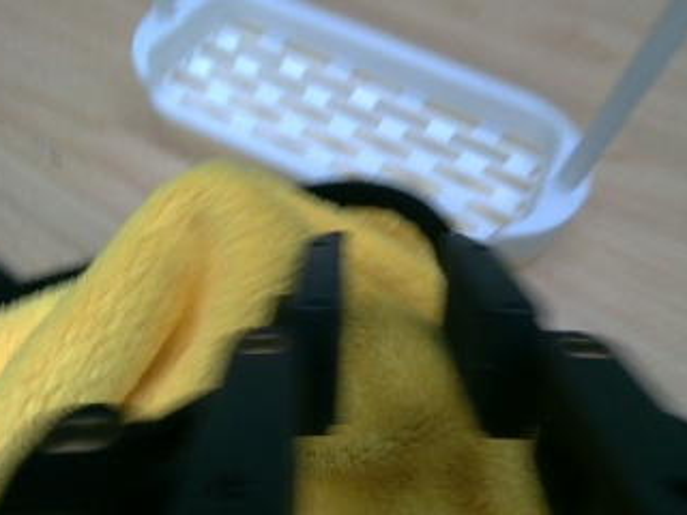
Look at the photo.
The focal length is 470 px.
Along the camera's viewing axis, the white rack @ (x=351, y=108) is 17.5 cm out.
The point at (x=11, y=226) has a depth from the camera of 15.7 cm.
Straight-line distance, the white rack @ (x=351, y=108) to the point at (x=673, y=136): 13.9 cm.
In the depth comparison of the point at (x=550, y=363) and the point at (x=138, y=110), the closer one is the point at (x=550, y=363).
